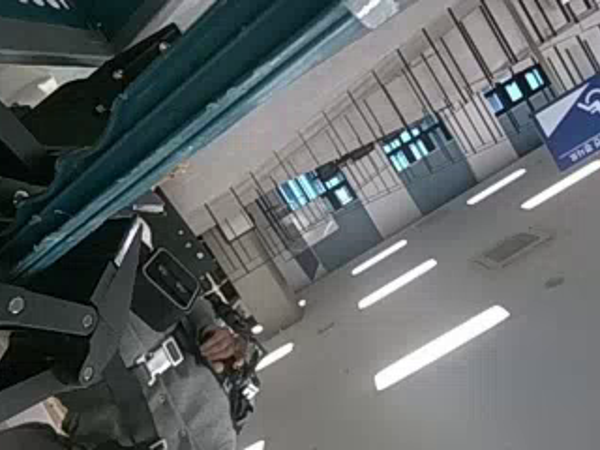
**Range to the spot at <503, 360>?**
Around 9.4 ft.

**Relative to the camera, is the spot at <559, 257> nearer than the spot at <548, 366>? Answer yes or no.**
No.

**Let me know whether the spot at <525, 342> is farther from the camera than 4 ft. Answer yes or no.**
Yes.

